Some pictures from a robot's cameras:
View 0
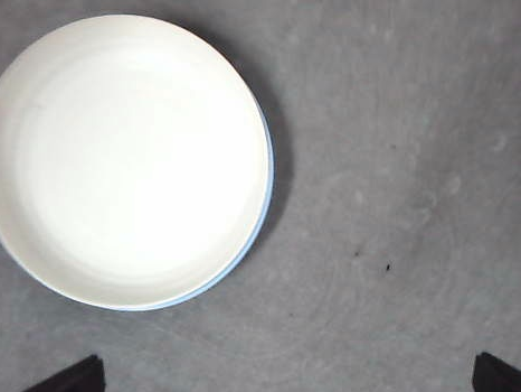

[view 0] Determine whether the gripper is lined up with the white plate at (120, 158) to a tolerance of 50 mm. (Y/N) N
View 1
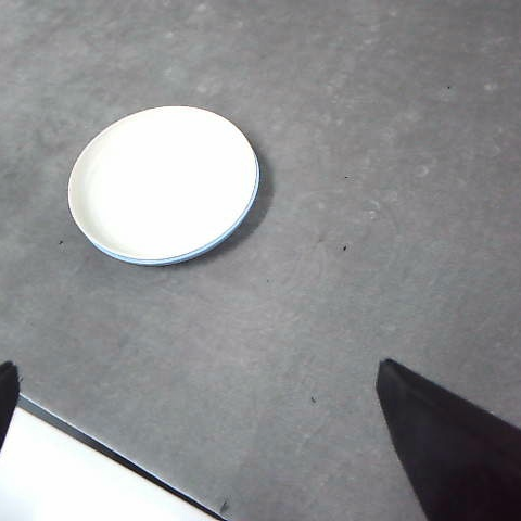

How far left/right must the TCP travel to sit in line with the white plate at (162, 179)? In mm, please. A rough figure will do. left by 39 mm
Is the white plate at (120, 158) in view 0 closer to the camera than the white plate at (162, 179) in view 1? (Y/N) Y
